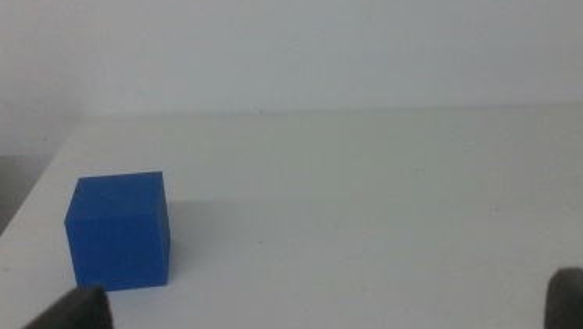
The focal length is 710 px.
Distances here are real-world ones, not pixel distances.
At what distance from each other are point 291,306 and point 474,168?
8.29 inches

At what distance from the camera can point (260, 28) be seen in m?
0.622

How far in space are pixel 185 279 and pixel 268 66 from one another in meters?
0.259

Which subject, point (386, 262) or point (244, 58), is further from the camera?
point (244, 58)

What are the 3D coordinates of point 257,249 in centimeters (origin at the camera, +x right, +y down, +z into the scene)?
(-2.2, 5.6, 46.3)

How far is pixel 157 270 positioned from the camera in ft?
1.386

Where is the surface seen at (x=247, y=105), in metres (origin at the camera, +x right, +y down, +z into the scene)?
(-0.041, -0.055, 0.657)

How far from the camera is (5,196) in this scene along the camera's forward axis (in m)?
0.713

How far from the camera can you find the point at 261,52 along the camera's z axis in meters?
0.632

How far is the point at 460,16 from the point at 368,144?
140 millimetres

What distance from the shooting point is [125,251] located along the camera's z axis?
0.413 meters

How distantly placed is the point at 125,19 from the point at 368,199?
27.6cm

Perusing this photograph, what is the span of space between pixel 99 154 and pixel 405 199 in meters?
0.267

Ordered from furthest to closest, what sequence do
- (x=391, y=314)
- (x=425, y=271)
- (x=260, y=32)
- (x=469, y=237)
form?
(x=260, y=32)
(x=469, y=237)
(x=425, y=271)
(x=391, y=314)

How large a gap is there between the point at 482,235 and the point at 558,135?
0.175 m

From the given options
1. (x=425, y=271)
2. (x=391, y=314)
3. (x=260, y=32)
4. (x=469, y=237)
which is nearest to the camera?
(x=391, y=314)

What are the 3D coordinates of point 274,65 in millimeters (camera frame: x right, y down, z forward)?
(-15, -90, 637)

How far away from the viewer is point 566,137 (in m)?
0.582

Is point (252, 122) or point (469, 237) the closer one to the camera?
point (469, 237)

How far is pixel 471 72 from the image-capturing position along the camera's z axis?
632mm

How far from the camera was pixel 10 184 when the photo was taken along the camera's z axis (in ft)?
2.316

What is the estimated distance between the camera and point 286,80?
644 millimetres

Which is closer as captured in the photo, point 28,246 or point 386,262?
point 386,262
